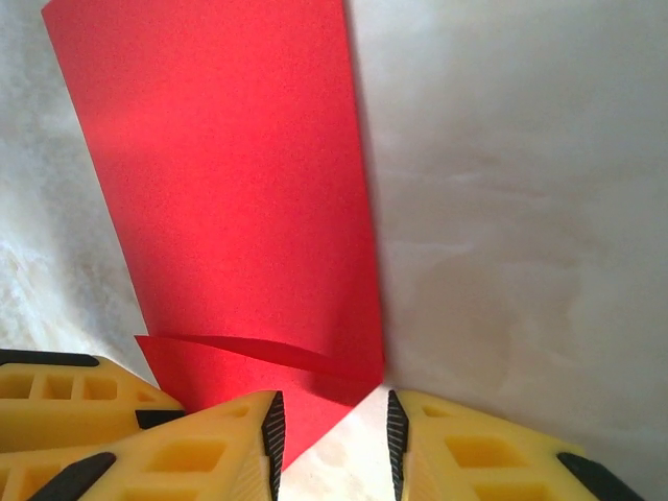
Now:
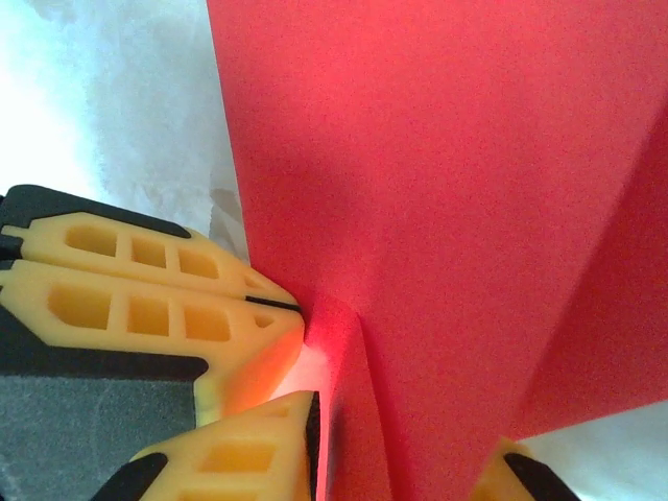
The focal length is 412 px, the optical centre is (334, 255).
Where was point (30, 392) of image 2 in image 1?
out of view
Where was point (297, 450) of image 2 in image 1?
on the gripper
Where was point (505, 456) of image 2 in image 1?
on the gripper
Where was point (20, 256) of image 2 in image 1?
out of view
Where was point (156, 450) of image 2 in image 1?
on the gripper
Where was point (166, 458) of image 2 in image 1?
on the gripper
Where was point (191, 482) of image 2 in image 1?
on the gripper
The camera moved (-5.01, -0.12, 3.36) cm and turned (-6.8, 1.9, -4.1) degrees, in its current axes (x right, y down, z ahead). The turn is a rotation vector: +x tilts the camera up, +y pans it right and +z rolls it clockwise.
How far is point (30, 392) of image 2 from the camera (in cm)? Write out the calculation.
In image 1: out of view, so can't triangulate
Depth ~ 5.9 cm
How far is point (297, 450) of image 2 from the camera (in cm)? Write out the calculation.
In image 1: it moves with the camera, so can't triangulate
Depth ~ 6.6 cm
